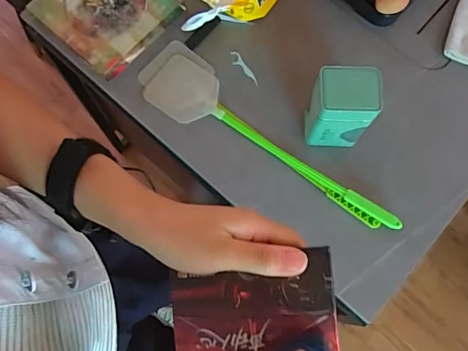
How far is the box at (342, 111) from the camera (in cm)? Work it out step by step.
Opposite edges: (342, 65), (342, 147)
True size ~ 12.9 cm
Apparent size = 147 - 65 = 82 px
Focal length ~ 440 px
Distance from the camera = focal length * true size / apparent size = 440 * 12.9 / 82 = 69.2 cm
